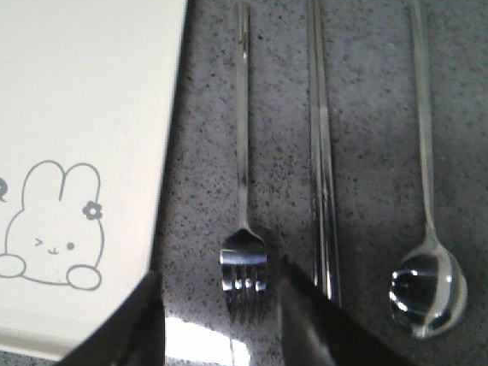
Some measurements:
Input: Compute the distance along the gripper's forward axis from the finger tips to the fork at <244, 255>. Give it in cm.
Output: 9.3 cm more.
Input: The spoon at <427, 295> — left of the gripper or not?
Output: No.
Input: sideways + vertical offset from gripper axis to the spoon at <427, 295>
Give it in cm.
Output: It's 10.4 cm to the right and 5.7 cm down.
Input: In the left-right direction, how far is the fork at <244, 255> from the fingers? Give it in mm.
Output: My estimate is 12 mm to the right.
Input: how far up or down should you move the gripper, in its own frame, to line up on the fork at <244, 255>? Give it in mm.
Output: The gripper's vertical error to the fork at <244, 255>, expressed in its own frame, is 40 mm down.
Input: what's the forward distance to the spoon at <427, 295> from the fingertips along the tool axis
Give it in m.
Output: 0.083 m from the fingertips.
